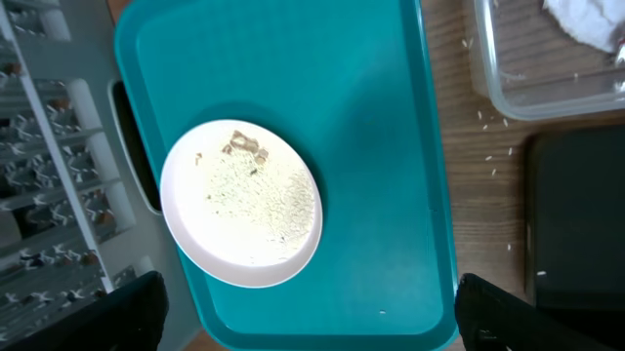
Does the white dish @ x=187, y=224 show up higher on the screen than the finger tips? Yes.
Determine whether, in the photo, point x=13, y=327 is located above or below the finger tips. In the photo, point x=13, y=327 is below the finger tips.
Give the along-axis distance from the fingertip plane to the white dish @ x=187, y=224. Moving straight along its axis, the tool tip reaches the level of the white dish after 23.9 cm.
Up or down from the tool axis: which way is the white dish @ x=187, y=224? For pointing at the white dish @ x=187, y=224, the required vertical shift in the end effector's frame is down.
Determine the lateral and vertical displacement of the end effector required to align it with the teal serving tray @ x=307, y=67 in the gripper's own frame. The alignment correction needed for the teal serving tray @ x=307, y=67 in gripper coordinates is 0.4 cm to the left and 3.8 cm up.
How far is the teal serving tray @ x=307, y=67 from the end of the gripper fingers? From the end effector fingertips to the teal serving tray it is 24.6 cm.
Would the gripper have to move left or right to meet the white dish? Horizontally, the white dish is offset from the gripper to the left.
